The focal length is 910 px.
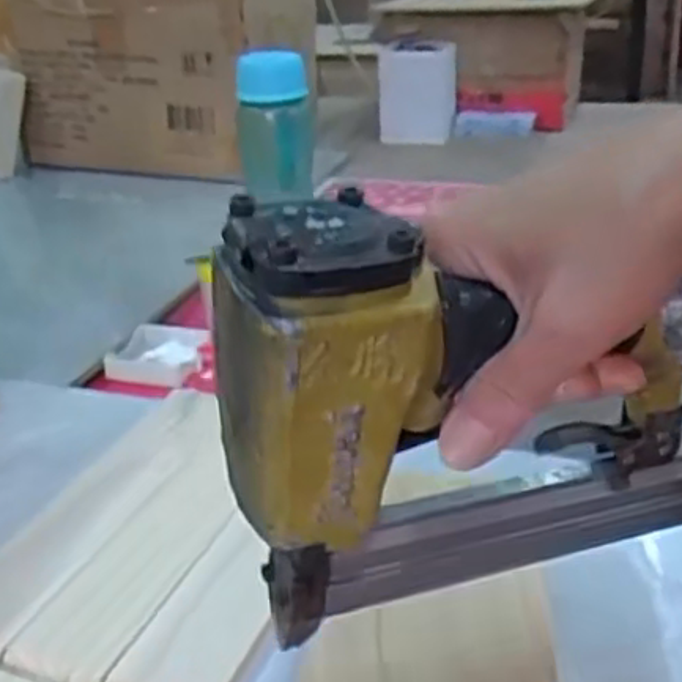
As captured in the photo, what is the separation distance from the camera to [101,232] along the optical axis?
1079 millimetres

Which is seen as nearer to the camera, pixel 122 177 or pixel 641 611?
pixel 641 611

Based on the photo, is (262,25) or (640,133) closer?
(640,133)

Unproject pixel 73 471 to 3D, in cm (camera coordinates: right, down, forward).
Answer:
(-18.0, 8.8, 61.6)

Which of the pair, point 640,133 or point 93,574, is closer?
point 640,133

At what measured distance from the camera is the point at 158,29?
3.940 feet

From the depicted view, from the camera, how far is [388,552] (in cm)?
34.0

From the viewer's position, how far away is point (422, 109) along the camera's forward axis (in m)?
1.515

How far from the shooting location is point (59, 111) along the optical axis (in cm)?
131.7

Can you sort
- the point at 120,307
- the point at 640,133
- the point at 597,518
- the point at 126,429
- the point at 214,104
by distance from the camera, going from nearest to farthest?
the point at 640,133, the point at 597,518, the point at 126,429, the point at 120,307, the point at 214,104

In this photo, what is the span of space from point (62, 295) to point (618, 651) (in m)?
0.661

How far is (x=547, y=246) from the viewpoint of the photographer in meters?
0.288

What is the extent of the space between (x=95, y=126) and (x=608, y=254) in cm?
115.4

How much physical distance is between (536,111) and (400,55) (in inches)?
10.05

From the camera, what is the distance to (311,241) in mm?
254

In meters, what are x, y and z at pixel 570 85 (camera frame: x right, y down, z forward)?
(0.383, -0.425, 1.512)

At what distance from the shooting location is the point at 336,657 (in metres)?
0.360

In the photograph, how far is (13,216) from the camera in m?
1.167

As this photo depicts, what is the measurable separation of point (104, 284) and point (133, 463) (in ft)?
1.257

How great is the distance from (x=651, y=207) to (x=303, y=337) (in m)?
0.115

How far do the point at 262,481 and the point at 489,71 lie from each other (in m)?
1.335

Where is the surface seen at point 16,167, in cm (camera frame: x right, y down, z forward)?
(-49.1, -26.2, 136.0)

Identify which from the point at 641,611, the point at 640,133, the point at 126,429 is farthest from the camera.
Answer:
the point at 126,429
